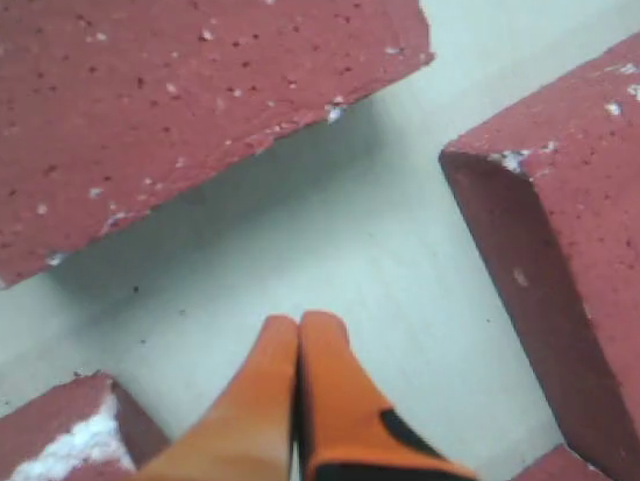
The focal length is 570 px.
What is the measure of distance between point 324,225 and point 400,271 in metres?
0.033

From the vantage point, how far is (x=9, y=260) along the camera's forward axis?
0.116 metres

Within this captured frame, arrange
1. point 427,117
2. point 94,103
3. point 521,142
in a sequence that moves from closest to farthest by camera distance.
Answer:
1. point 94,103
2. point 521,142
3. point 427,117

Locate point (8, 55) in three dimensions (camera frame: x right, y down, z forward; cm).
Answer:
(-6.1, -3.6, 11.0)

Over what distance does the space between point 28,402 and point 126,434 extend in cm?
5.0

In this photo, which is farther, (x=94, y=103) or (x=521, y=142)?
(x=521, y=142)

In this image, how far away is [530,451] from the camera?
0.746 feet

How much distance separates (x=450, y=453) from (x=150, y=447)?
0.113 meters

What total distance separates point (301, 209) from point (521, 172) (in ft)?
0.224

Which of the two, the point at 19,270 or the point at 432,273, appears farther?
the point at 432,273

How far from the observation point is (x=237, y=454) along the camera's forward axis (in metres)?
0.070

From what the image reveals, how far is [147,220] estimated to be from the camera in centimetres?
17.3

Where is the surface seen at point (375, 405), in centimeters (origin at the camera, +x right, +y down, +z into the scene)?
(0.8, 2.3, 8.4)

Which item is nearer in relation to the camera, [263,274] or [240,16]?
[240,16]

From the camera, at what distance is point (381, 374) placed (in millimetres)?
206

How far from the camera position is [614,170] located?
6.32 inches

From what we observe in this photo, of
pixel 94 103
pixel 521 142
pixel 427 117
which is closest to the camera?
pixel 94 103

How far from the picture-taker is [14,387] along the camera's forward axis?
172mm

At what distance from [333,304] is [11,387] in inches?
3.98

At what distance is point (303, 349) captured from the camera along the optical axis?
99mm

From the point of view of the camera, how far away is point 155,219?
174 millimetres

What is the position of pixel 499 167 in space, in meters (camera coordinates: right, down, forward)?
(0.050, -0.021, 0.162)
